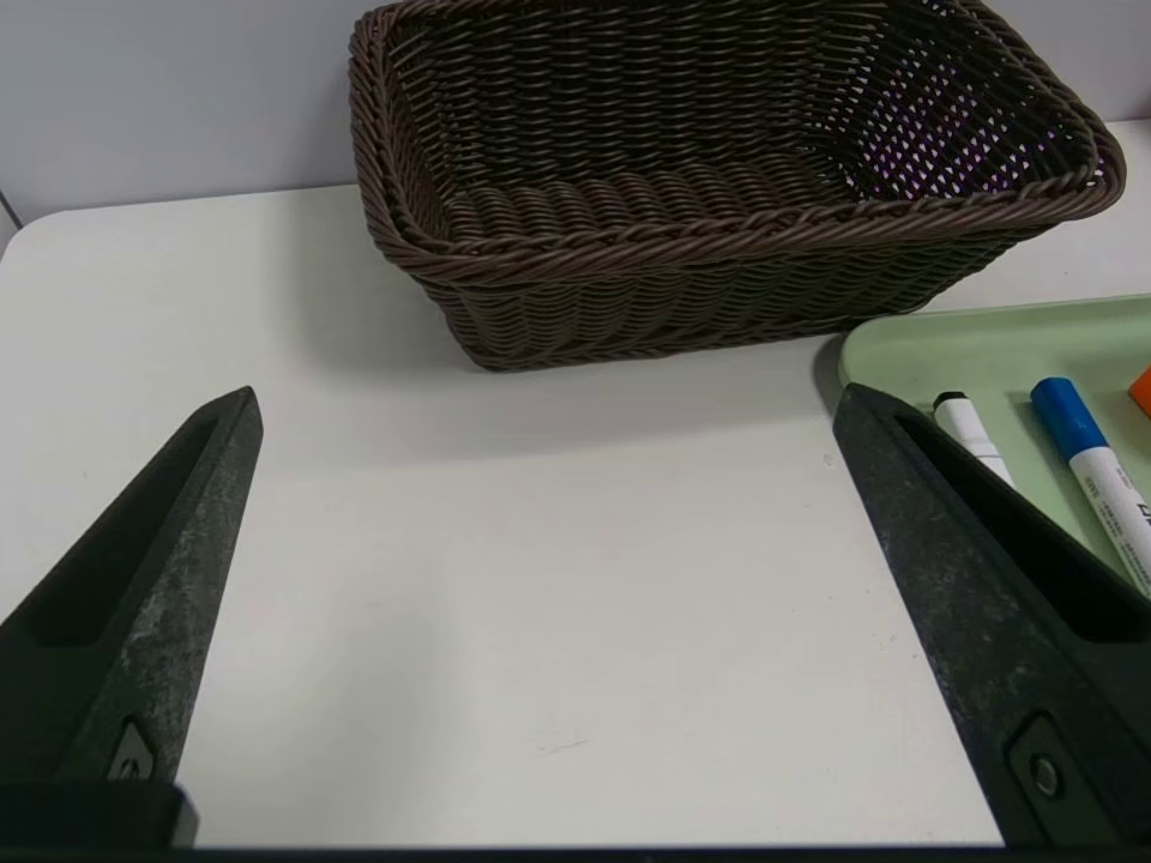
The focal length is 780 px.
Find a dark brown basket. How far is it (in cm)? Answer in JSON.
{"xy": [727, 181], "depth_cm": 43.7}
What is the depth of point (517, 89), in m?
0.409
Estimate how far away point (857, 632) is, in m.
0.288
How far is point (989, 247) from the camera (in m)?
0.310
